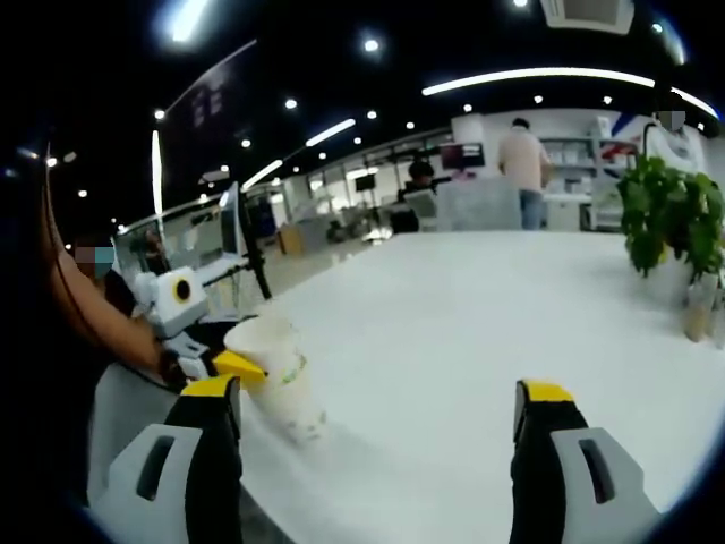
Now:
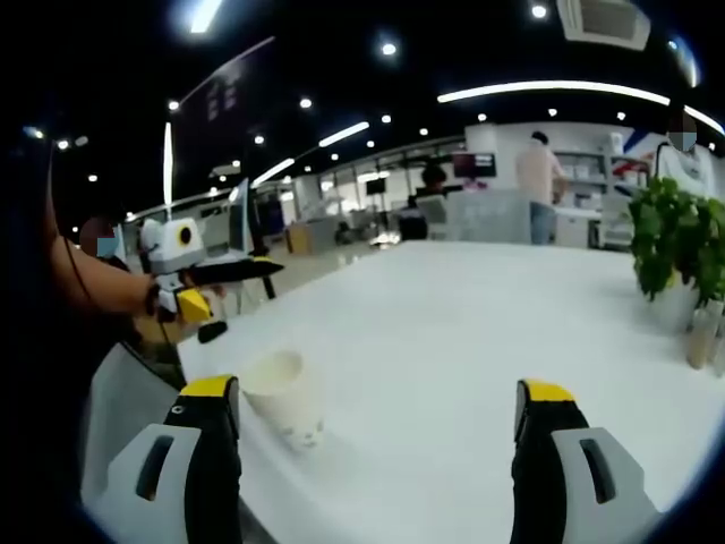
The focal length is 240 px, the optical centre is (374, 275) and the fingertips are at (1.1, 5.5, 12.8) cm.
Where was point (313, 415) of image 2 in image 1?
[314, 406]
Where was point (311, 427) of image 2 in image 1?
[314, 420]
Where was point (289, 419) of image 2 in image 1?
[291, 413]
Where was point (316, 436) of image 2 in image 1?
[319, 429]
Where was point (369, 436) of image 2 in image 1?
[372, 427]
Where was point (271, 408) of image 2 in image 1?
[273, 401]
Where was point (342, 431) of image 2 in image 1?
[346, 424]
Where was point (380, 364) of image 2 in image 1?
[378, 356]
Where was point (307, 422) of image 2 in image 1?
[310, 415]
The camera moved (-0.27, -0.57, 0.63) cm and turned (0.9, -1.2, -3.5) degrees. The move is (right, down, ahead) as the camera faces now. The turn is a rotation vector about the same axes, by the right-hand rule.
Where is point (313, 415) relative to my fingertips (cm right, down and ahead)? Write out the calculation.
In image 1: (314, 406)
Lens distortion: too large to triangulate
Depth by eye ≈ 20.7 cm
Right of the camera ≈ -6.2 cm
Down from the camera ≈ 14.1 cm
Offset = (right, down, depth) − fingertips = (-6.2, 14.1, 20.7) − (1.1, 5.5, 12.8) = (-7.3, 8.6, 7.9) cm
Is that point where the fingertips would close? no
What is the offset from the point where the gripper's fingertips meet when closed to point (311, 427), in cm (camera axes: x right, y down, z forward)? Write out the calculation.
In image 1: (314, 420)
Lens distortion: too large to triangulate
Depth by eye ≈ 20.6 cm
Right of the camera ≈ -6.5 cm
Down from the camera ≈ 15.7 cm
Offset = (right, down, depth) − fingertips = (-6.5, 15.7, 20.6) − (1.1, 5.5, 12.8) = (-7.6, 10.2, 7.8) cm
Is that point where the fingertips would close? no
